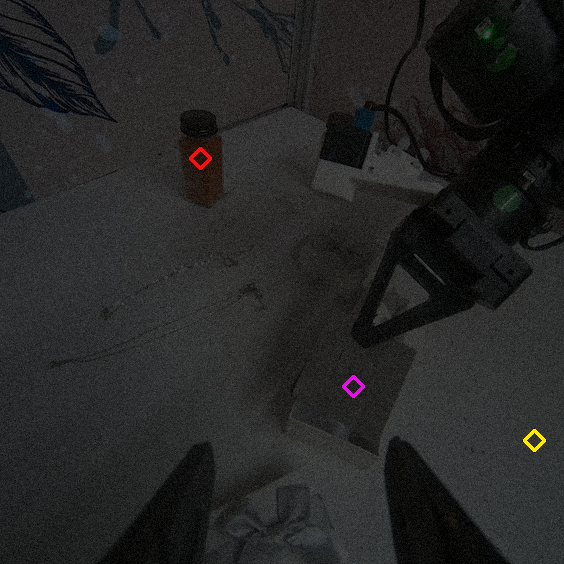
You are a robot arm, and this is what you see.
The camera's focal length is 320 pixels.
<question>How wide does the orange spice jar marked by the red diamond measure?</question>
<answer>0.052 m</answer>
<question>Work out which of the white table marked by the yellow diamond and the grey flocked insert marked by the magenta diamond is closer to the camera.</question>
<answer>The grey flocked insert</answer>
